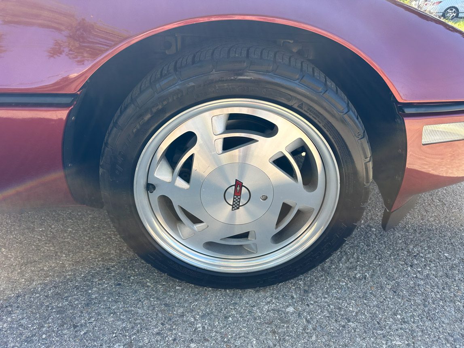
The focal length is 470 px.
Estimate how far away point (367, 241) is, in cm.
131.4
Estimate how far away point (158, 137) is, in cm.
101.8
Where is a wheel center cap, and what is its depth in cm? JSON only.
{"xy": [236, 193], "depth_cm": 107.4}
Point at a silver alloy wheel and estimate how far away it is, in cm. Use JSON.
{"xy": [236, 185], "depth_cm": 106.8}
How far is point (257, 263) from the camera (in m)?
1.14
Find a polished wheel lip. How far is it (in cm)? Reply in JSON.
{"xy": [243, 262], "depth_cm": 114.3}
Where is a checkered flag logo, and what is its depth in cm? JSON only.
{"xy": [237, 195], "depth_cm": 107.6}
